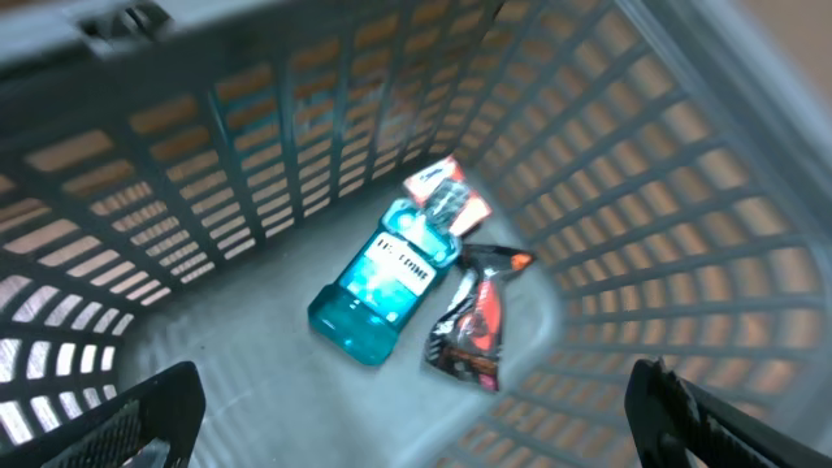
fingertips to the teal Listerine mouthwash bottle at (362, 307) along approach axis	21 centimeters
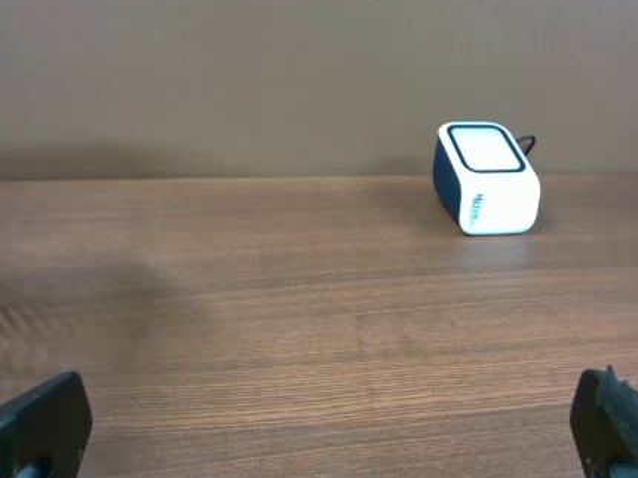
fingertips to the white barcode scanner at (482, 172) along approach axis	41 centimeters
